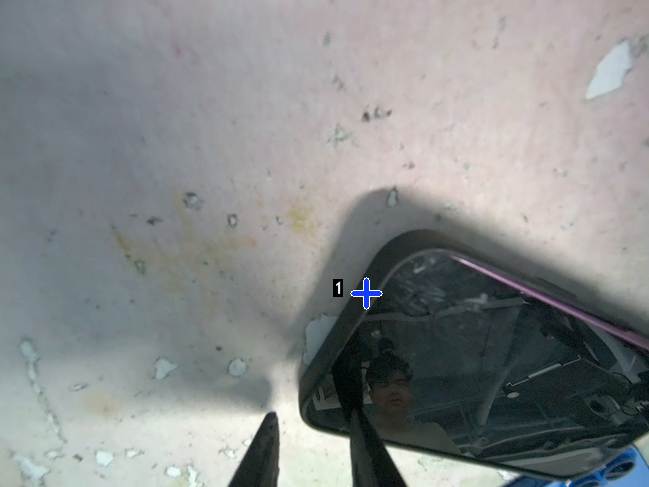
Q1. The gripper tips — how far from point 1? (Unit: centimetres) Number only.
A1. 4.8

